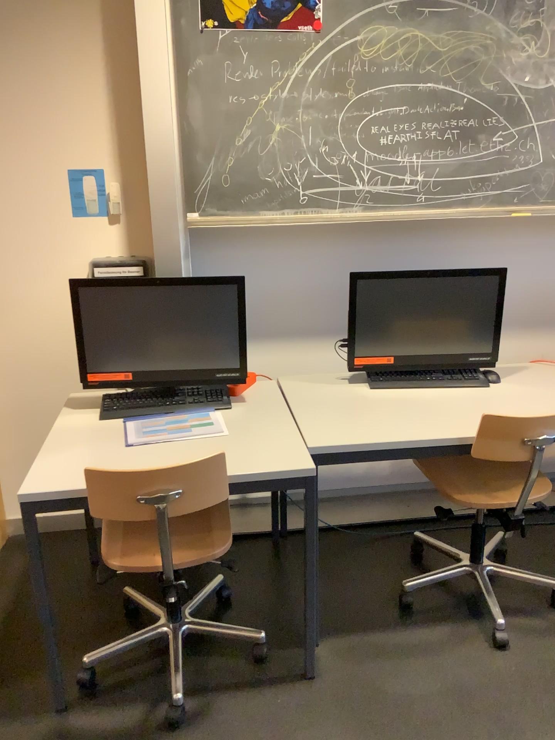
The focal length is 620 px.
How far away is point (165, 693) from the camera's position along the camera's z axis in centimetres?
187

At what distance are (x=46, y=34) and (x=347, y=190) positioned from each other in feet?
4.06

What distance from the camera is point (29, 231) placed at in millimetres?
2426

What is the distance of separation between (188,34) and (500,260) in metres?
1.57

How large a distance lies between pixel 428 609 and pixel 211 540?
2.92ft

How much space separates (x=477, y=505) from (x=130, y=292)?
1.36 meters

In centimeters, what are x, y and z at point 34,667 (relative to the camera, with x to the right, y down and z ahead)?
(-79, 100, 201)

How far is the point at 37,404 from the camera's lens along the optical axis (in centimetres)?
262

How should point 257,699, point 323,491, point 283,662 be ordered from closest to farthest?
point 257,699 → point 283,662 → point 323,491

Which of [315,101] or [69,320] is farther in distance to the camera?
[69,320]

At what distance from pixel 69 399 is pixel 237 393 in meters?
0.64

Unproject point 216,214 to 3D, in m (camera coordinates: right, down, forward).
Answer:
(-0.22, -0.55, 2.29)

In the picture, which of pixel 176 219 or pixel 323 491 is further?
pixel 323 491

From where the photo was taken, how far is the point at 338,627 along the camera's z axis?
2.14 m

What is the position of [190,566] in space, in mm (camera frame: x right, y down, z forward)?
(-284, 679, 2043)

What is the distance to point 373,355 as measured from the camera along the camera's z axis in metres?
2.38

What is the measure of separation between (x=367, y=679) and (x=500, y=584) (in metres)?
0.68

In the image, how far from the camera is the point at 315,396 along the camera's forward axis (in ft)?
7.38

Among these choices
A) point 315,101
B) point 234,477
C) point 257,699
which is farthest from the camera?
point 315,101

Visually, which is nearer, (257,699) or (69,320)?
(257,699)

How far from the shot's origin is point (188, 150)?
7.23 feet

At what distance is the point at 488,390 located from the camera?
7.53ft

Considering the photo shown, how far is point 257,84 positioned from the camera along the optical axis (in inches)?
85.0
